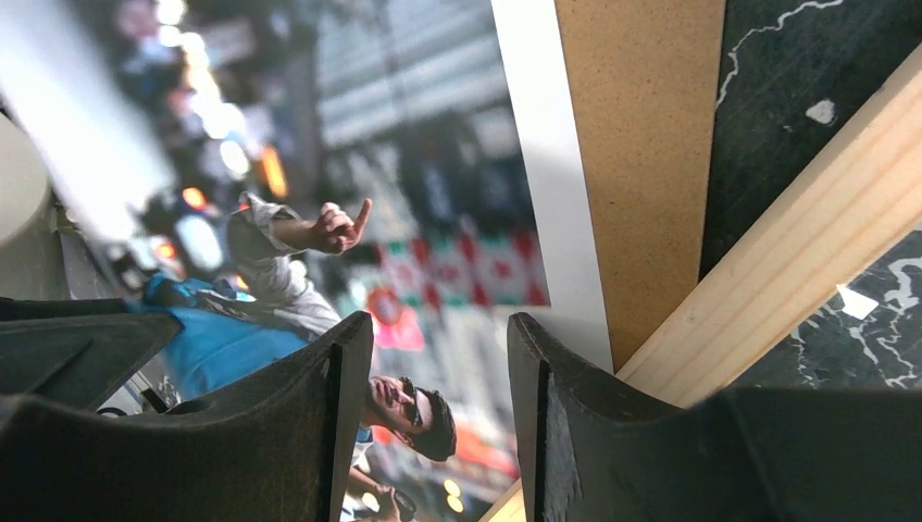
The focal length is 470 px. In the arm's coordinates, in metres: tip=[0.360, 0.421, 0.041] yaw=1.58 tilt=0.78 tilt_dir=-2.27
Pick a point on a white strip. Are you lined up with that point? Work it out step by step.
White strip: pixel (546, 97)
Going straight down, the gripper lands at: (467, 302)
Gap right in the image ≈ 0.025 m
Gap up in the image ≈ 0.067 m
Image right, in the arm's axes = (cos(yaw), sin(yaw)) = (cos(1.58), sin(1.58)) = (-0.009, 1.000)
Image up, in the arm's axes = (-sin(yaw), cos(yaw)) = (-1.000, -0.009)
Move = gap right * image right + gap up * image up = 0.025 * (-0.009, 1.000) + 0.067 * (-1.000, -0.009) = (-0.067, 0.024) m
New position = tip + move = (0.360, 0.421) + (-0.067, 0.024) = (0.293, 0.445) m
Distance to move = sqrt((-0.067)^2 + 0.024^2) = 0.071 m
Lined up (within 0.02 m)? 0.071 >= 0.02, so no
